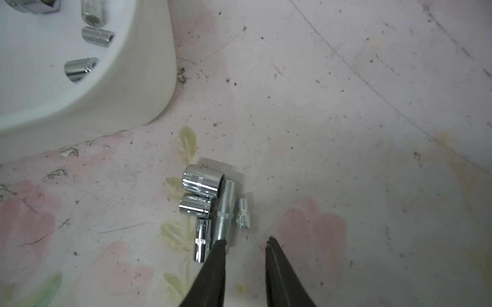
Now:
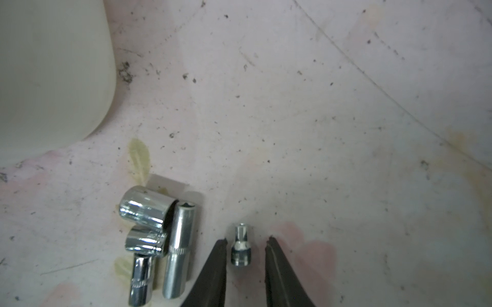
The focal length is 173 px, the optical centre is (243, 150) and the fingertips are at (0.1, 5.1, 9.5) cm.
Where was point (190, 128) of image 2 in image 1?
[229, 120]
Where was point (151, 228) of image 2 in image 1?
[204, 195]
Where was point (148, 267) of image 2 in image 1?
[206, 228]
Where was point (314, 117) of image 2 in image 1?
[328, 115]
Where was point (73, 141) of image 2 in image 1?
[136, 126]
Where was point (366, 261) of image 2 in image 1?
[371, 232]
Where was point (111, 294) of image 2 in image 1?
[156, 253]
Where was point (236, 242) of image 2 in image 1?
[264, 212]
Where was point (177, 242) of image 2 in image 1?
[223, 208]
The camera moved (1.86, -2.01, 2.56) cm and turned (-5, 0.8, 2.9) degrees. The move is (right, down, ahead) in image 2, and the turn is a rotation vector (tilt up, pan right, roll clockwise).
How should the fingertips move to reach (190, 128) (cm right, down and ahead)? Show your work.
Match in image 1: (229, 120)
Lens distortion: small
Corrected for the turn = (229, 120) rotated by (5, -0.8, -2.9) degrees = (224, 105)
Disparity in x = 224 - 190 = 34 px
Pixels from centre = 224 - 243 = -19 px
Depth = (focal length * move right - pixels from centre * move ahead) / disparity = (173 * 1.86 - (-19) * 2.56) / 34 = (321.78 - (-48.64)) / 34 = 370.42 / 34 = 10.9 cm
Right of the camera = (x - centre x) * depth / focal length = (190 - 243) * 10.9 / 173 = -3.3 cm
Down from the camera = (y - centre y) * depth / focal length = (128 - 150) * 10.9 / 173 = -1.4 cm
From the fingertips = (right, down, depth) - fingertips = (-3.3, -1.4, 10.9) - (0.1, 5.1, 9.5) = (-3.4, -6.5, 1.4) cm
Between the fingers? no
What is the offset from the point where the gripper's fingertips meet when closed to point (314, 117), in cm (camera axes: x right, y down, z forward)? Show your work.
Match in image 1: (328, 115)
Lens distortion: small
Corrected for the turn = (328, 115) rotated by (5, -0.8, -2.9) degrees = (325, 95)
Disparity in y = 95 - 117 = -22 px
Pixels from centre = 95 - 150 = -55 px
Depth = (focal length * move down - pixels from centre * move ahead) / disparity = (173 * (-2.01) - (-55) * 2.56) / (-22) = (-347.73 - (-140.8)) / (-22) = -206.93 / (-22) = 9.4 cm
Right of the camera = (x - centre x) * depth / focal length = (314 - 243) * 9.4 / 173 = 3.9 cm
Down from the camera = (y - centre y) * depth / focal length = (117 - 150) * 9.4 / 173 = -1.8 cm
From the fingertips = (right, down, depth) - fingertips = (3.9, -1.8, 9.4) - (0.1, 5.1, 9.5) = (3.8, -6.9, -0.1) cm
Between the fingers? no
